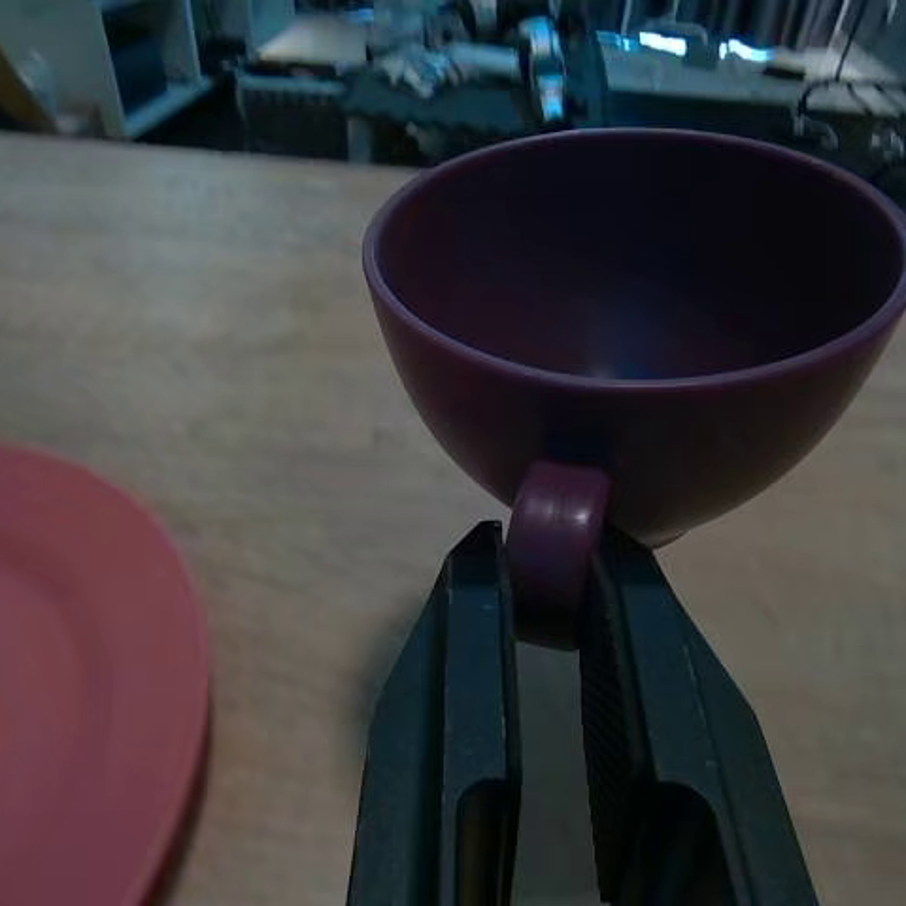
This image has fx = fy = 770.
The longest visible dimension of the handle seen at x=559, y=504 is 0.023 m.
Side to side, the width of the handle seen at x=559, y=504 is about 0.010 m.
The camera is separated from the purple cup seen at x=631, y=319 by 0.169 m.
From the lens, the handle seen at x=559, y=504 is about 0.094 m away.
